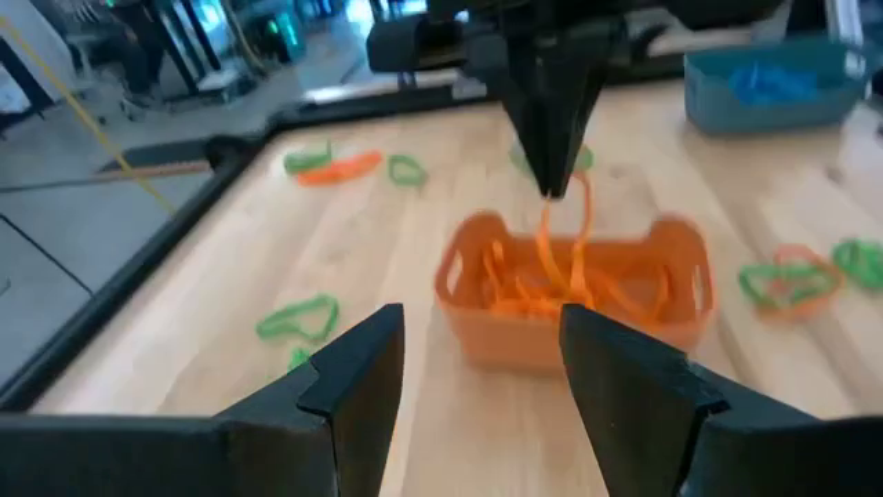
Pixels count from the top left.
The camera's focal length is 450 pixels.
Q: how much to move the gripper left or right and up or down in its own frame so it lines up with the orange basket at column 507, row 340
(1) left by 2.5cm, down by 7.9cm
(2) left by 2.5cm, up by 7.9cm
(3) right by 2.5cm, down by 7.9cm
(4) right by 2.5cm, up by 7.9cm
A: (3)
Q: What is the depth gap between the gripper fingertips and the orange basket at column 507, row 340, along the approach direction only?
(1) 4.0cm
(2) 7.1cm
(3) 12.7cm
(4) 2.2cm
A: (3)
